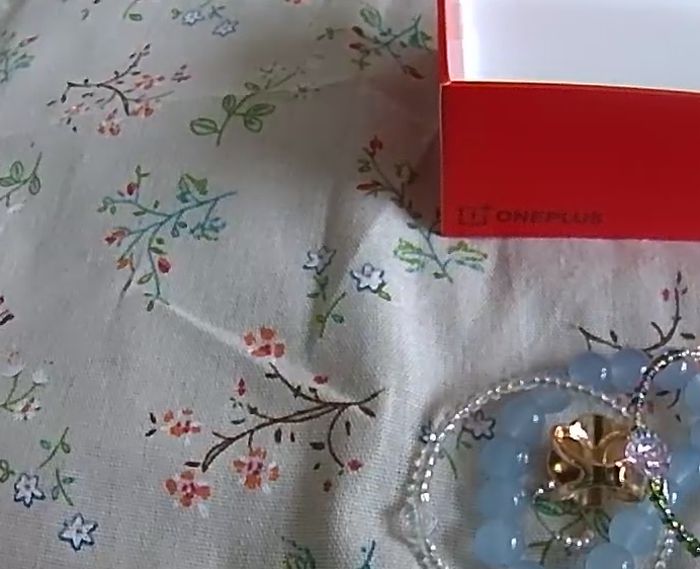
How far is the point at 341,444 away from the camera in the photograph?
0.594 ft

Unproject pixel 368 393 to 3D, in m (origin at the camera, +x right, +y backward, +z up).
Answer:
(0.005, -0.188, -0.028)

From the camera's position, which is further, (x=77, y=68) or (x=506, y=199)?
(x=77, y=68)

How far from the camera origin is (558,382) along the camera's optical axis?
18.8 centimetres

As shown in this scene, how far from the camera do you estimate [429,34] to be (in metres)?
0.268

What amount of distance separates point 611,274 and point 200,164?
0.439 feet

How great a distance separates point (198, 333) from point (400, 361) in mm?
57

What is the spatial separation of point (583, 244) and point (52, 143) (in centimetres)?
19.3

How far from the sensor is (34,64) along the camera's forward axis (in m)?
0.299

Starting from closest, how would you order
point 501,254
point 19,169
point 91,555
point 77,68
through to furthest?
point 91,555 < point 501,254 < point 19,169 < point 77,68

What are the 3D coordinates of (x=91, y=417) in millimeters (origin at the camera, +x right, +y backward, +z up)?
(-71, -193, -35)

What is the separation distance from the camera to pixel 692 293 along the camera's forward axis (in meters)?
0.196

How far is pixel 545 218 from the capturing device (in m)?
0.208

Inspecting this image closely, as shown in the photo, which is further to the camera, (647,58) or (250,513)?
(647,58)

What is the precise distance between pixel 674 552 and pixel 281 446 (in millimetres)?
102

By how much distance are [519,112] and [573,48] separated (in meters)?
0.050

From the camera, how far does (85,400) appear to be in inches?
7.71

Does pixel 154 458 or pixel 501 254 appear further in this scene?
pixel 501 254

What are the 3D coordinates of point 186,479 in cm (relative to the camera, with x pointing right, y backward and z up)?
(-4.2, -18.0, -4.8)

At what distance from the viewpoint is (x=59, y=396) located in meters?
0.198

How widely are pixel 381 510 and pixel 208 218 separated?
106 millimetres

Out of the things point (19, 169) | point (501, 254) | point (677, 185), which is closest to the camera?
point (677, 185)

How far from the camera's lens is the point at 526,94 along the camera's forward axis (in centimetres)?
17.3
